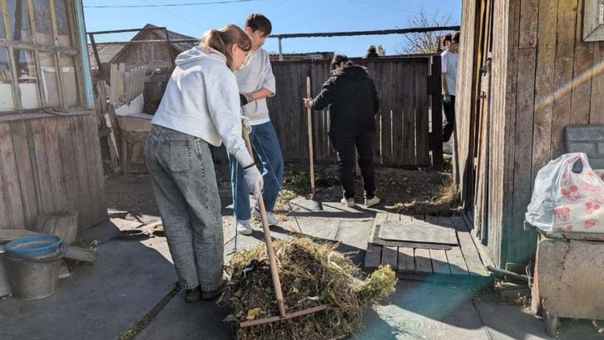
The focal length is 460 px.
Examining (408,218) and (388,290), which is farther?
(408,218)

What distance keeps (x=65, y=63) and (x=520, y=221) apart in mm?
4336

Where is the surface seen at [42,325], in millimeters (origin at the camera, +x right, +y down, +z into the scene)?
(-1603, 958, 2825)

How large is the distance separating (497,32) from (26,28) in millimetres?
3948

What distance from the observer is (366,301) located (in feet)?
9.31

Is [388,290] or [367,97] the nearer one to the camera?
[388,290]

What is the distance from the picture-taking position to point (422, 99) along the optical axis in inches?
264

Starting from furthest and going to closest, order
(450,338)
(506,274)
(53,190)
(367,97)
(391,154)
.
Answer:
(391,154)
(367,97)
(53,190)
(506,274)
(450,338)

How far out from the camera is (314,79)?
710cm

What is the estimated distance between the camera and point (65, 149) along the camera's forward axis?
4298 millimetres

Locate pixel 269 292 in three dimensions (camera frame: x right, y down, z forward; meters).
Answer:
(-0.18, 0.70, 2.60)

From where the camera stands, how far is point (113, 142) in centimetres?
728

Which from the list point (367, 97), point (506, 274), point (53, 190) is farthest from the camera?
point (367, 97)

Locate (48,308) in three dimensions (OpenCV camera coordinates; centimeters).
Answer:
(-168, 92, 305)

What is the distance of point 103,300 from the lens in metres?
3.15

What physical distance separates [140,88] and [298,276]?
6.39 m

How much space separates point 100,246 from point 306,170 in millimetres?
3589

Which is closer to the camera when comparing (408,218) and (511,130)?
(511,130)

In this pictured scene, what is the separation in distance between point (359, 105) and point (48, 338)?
3.62 metres

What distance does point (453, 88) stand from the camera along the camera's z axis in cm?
692

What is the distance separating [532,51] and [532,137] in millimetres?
552

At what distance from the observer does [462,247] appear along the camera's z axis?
12.4 ft

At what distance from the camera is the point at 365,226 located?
460 centimetres
